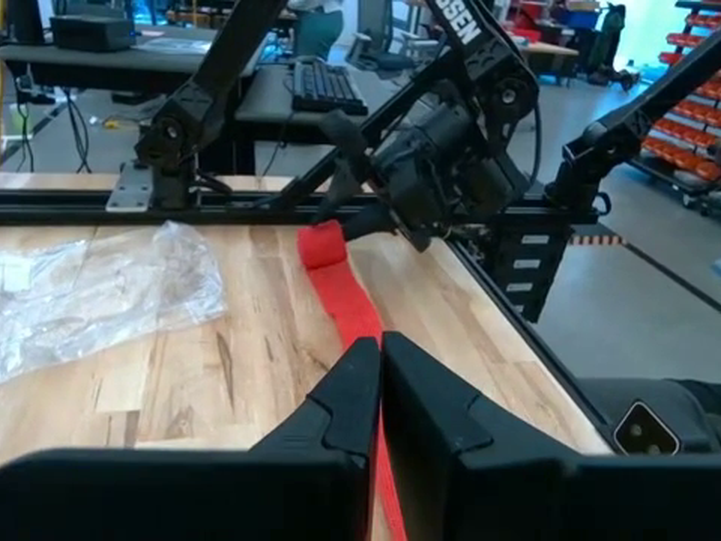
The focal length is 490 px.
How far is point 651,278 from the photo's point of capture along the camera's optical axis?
8.418ft

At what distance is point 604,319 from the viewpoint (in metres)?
2.156

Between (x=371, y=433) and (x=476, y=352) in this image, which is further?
(x=476, y=352)

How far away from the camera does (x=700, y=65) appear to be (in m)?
0.615

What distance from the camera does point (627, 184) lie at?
3.846 metres

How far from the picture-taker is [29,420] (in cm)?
34.6

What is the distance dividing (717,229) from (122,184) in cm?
366.0

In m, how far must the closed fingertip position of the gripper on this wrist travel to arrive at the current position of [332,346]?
0.362

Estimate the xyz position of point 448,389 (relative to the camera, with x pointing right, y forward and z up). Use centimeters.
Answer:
(1.4, 7.7, -1.9)

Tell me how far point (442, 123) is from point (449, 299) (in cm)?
19.5

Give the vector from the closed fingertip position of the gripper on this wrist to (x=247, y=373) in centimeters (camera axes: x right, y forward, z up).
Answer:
(-10.4, 31.1, -7.0)

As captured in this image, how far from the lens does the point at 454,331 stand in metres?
0.514

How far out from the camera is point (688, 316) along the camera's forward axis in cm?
227.3

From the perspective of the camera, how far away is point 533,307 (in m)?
0.849

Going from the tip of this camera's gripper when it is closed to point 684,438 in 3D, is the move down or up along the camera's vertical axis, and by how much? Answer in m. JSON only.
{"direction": "down", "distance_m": 0.095}

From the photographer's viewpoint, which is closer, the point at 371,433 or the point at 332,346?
the point at 371,433

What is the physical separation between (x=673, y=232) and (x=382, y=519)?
11.238ft

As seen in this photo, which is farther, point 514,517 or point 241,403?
point 241,403

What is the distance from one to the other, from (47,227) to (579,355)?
6.064 feet

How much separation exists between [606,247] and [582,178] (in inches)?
91.39

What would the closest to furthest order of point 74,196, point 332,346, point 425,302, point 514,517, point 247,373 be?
point 514,517, point 247,373, point 332,346, point 425,302, point 74,196

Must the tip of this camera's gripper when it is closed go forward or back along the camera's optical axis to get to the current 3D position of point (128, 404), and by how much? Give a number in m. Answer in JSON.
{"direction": "forward", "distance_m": 0.262}

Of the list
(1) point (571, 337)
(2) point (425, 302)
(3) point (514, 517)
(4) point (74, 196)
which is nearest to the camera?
(3) point (514, 517)

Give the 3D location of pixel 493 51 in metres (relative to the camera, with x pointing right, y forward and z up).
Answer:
(0.128, 0.480, 0.212)

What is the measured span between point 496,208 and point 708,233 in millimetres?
3305

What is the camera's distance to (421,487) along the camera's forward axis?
7.4 cm

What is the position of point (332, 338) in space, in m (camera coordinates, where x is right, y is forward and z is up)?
(-0.028, 0.476, -0.067)
